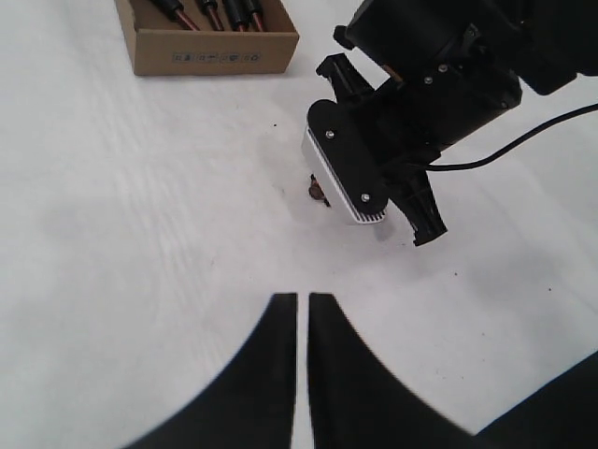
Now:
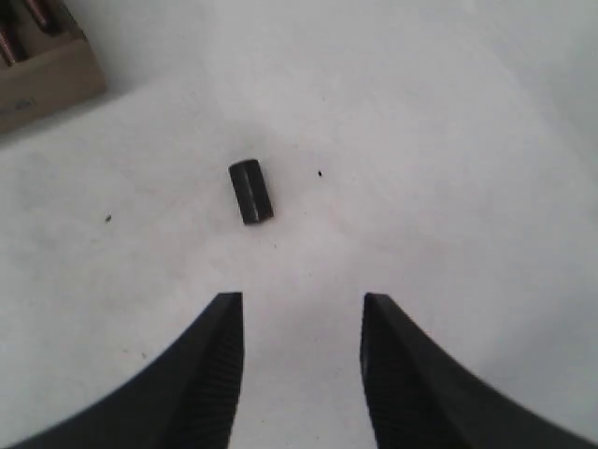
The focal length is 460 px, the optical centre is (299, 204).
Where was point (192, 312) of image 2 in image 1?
[307, 236]
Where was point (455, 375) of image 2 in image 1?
on the gripper
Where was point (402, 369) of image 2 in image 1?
on the gripper
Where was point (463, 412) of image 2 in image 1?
on the gripper
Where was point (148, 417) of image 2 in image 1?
on the gripper
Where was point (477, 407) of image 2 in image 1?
on the gripper
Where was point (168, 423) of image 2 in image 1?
on the gripper
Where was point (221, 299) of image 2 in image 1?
on the gripper
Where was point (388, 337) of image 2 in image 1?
on the gripper
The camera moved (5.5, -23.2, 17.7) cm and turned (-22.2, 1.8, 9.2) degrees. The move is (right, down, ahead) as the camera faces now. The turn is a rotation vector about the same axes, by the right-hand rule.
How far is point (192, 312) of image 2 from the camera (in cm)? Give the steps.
Match in image 1: (307, 236)
Lens distortion: small
Without the rotation = (307, 236) rotated by (22.2, -1.8, -9.2) degrees = (283, 53)
Parallax in y = 53 - 312 = -259 px
Pixels from centre = 53 - 204 = -151 px
Depth = (focal length × move down - pixels from centre × move ahead) / parallax = (460 × (-23.2) - (-151) × 17.7) / (-259) = (-10672 - (-2672.7)) / (-259) = -7999.3 / (-259) = 30.9 cm
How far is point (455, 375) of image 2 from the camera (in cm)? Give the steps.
Match in image 1: it moves with the camera, so can't triangulate
Depth by eye ≈ 7.9 cm
